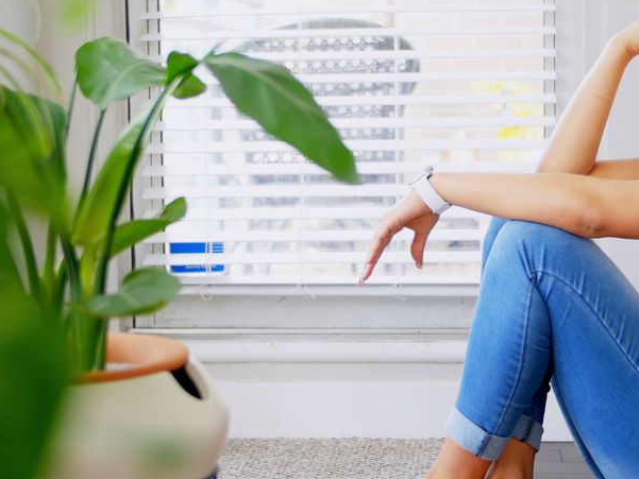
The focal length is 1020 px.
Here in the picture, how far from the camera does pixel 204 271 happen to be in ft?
9.01

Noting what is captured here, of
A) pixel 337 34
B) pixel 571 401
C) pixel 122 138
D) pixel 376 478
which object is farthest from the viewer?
pixel 337 34

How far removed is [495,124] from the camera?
102 inches

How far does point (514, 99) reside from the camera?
8.48ft

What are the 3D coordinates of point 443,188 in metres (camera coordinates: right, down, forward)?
(0.21, -0.08, 1.68)

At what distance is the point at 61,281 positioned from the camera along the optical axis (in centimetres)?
94

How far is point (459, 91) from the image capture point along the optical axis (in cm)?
265

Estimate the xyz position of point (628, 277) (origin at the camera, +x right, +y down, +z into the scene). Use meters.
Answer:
(0.76, 0.09, 2.44)

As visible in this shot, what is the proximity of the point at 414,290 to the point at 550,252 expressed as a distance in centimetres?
121

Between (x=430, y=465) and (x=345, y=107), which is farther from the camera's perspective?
(x=345, y=107)

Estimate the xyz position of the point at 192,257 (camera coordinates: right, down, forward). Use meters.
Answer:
(-0.34, 0.05, 2.74)

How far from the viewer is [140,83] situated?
1020 millimetres

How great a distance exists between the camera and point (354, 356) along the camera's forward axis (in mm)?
2633

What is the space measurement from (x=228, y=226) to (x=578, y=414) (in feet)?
4.63

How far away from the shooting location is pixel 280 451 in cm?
245

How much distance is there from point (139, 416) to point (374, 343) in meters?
2.43

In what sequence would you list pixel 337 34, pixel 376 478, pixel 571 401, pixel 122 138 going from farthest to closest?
pixel 337 34
pixel 376 478
pixel 571 401
pixel 122 138

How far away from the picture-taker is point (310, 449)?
2.45 metres

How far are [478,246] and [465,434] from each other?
1.12m

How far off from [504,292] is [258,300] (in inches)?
52.4

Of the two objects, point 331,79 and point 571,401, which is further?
point 331,79

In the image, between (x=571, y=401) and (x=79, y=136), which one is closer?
(x=571, y=401)

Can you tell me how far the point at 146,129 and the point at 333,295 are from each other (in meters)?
1.86
